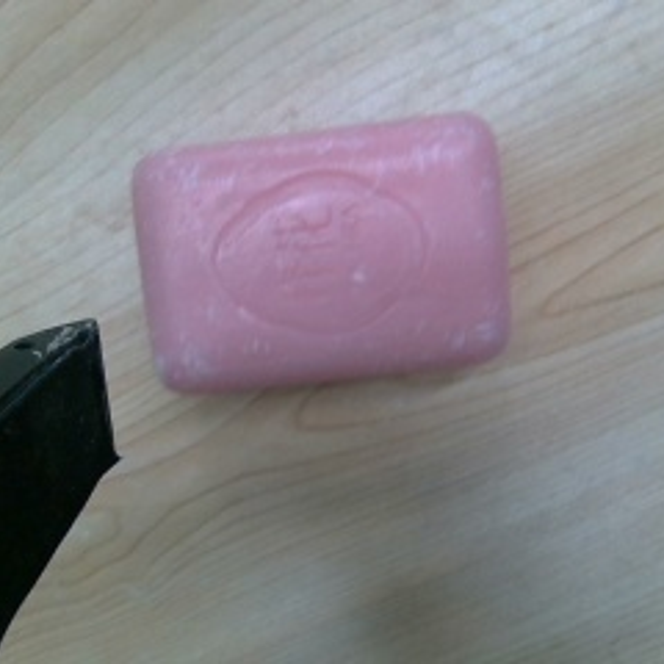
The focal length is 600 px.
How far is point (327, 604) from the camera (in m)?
0.157
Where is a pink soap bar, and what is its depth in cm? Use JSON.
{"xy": [325, 236], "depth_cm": 11.9}
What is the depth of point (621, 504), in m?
0.152
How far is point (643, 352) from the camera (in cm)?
14.9
